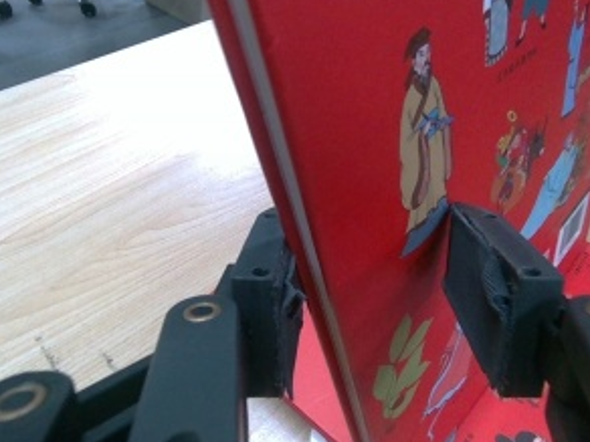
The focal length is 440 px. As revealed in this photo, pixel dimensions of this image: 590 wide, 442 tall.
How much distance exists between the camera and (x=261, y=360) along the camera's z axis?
0.075 meters

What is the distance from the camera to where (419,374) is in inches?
4.77

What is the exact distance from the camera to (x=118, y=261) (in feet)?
0.897

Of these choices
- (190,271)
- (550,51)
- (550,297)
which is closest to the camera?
(550,297)

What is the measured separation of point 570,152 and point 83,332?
0.251 meters

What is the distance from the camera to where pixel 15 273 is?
10.54 inches

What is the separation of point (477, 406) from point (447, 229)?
0.126 meters

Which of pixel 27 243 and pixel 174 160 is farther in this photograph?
pixel 174 160

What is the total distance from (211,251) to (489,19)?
222 mm

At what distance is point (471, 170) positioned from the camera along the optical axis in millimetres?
96

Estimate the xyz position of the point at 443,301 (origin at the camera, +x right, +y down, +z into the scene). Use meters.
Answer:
(0.040, 0.022, 0.116)

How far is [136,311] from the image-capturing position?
0.249 meters

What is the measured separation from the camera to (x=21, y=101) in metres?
0.393

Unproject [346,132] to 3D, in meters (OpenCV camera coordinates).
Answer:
(0.008, -0.013, 0.064)

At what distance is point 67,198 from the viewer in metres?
0.311

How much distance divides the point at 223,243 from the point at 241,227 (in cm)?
1.7

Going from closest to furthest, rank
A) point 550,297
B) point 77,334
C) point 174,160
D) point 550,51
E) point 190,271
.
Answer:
point 550,297 < point 550,51 < point 77,334 < point 190,271 < point 174,160

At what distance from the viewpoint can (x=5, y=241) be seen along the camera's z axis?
0.286m

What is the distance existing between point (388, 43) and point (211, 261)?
0.732 ft

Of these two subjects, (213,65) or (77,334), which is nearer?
(77,334)

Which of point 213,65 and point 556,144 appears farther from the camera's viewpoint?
point 213,65

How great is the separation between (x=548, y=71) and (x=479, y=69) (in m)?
0.047

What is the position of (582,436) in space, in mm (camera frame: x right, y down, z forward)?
(40, 30, 58)
